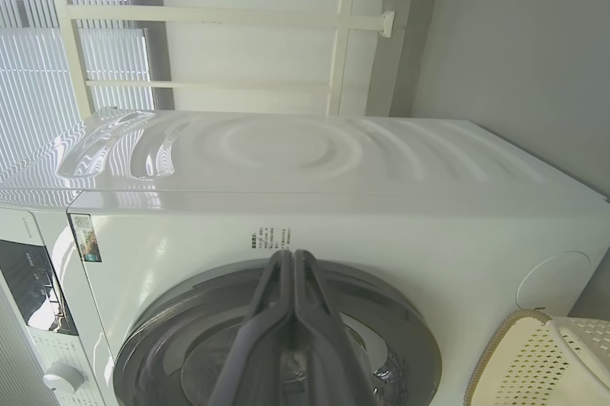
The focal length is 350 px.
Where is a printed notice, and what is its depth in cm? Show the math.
Location: (272, 236)
Opposite edges: (250, 238), (291, 238)
Span in pixels = 291 - 250 = 41 px
Physical span ≈ 4.8 cm
Distance = focal length · physical span / span in pixels = 350 · 4.8 / 41 = 41.0 cm
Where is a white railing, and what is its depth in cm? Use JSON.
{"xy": [339, 20], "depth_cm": 114.1}
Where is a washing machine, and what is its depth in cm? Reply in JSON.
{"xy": [134, 223], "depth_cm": 40.0}
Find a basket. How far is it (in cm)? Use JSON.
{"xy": [580, 399], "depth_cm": 52.8}
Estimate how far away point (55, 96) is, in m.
1.34
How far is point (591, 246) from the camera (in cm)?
45.6
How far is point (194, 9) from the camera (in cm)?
113.8
